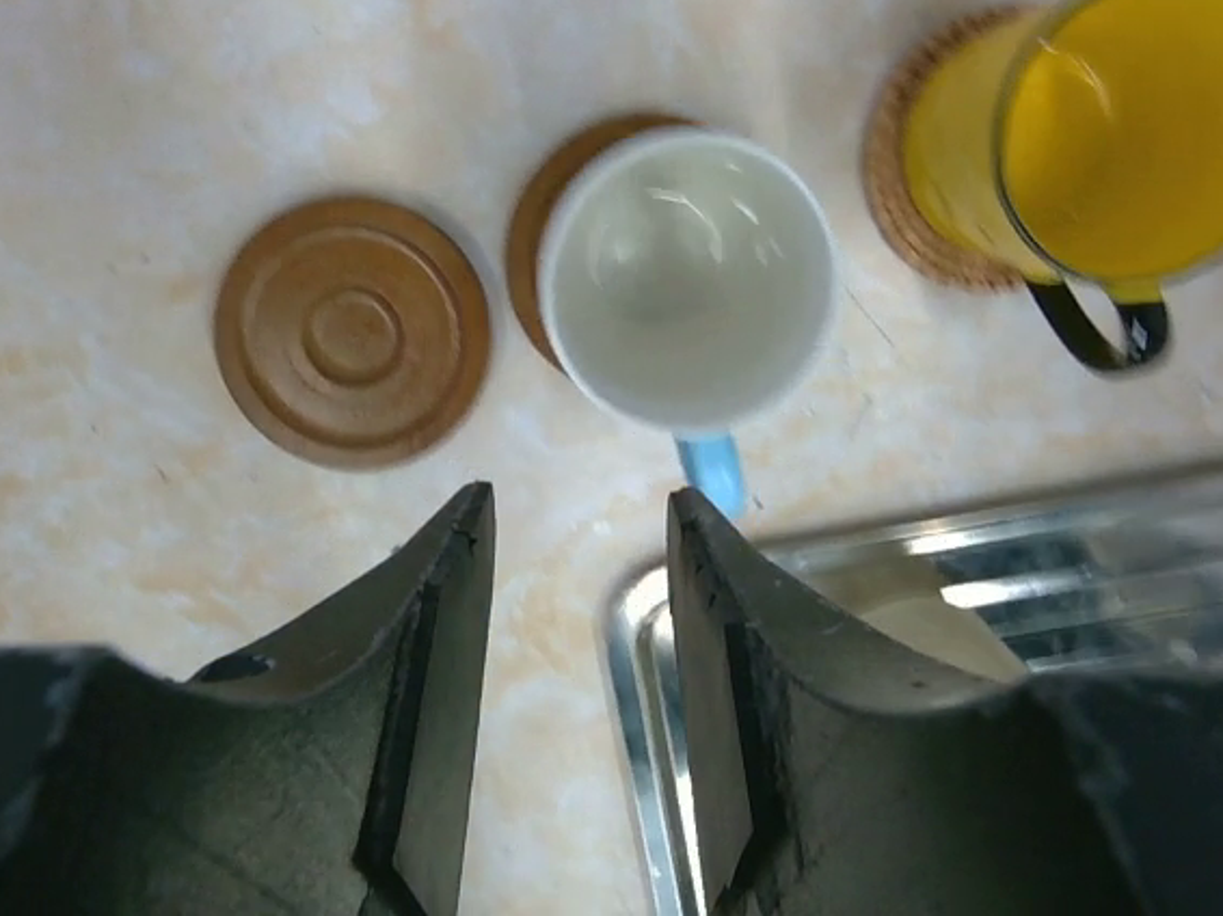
Q: What's the z-distance of the round wooden coaster at pixel x=353, y=312 from the camera? Answer in inches. A rough figure will do. Just the number.
A: 13
Q: narrower than 5.2 inches, the round wooden coaster at pixel x=353, y=312? (yes/no)
A: yes
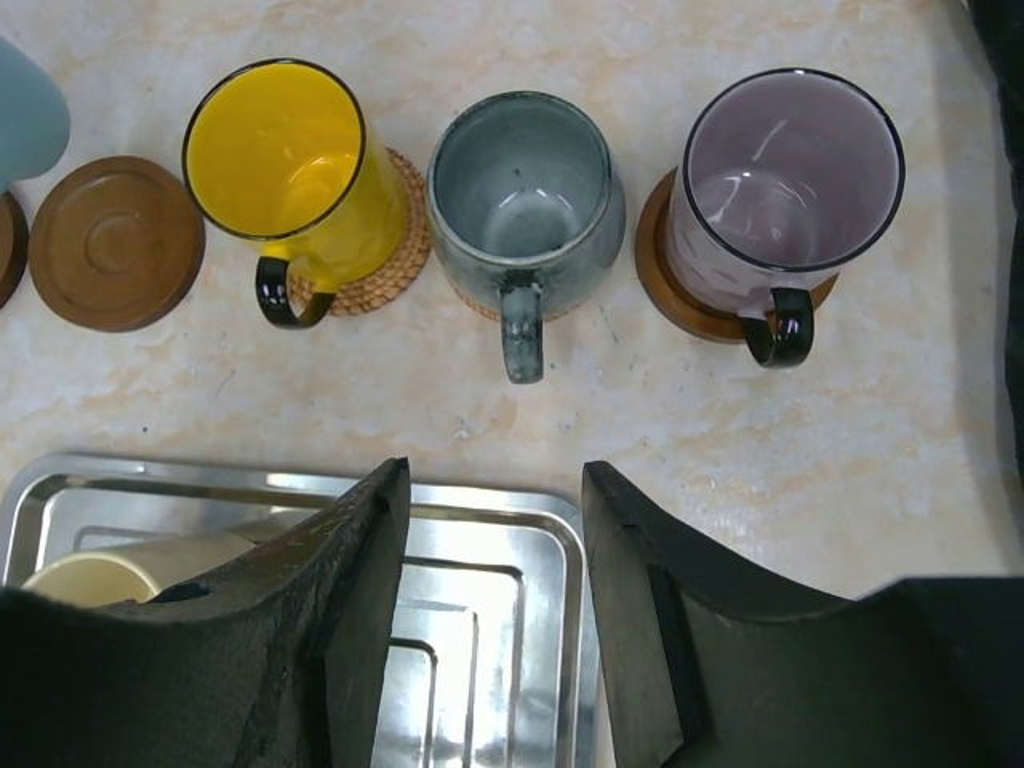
Q: What's the z-distance of the brown coaster at pixel x=709, y=324 from the camera? Answer in inches. A rough figure will do. Just the number.
A: 13
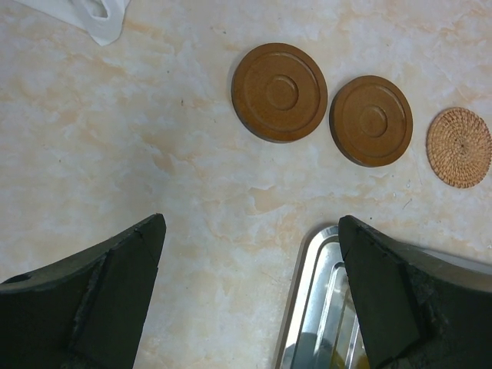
Q: What's the z-distance of the brown coaster at pixel x=279, y=84 from the camera? Answer in inches. A rough figure will do. Just the number.
A: 13
